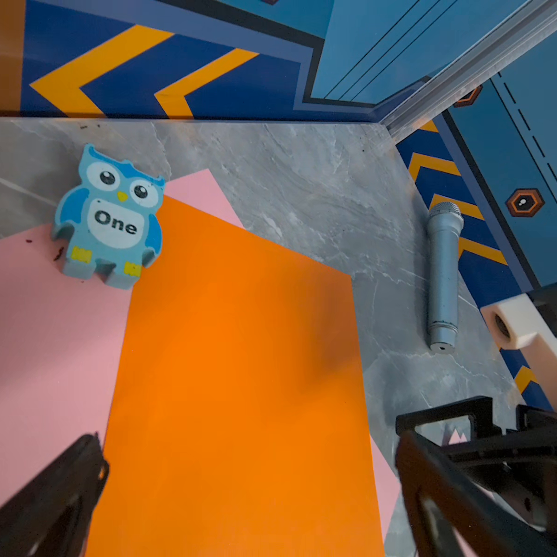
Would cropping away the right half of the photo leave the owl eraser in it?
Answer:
yes
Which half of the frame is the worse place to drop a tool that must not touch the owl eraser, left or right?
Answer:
left
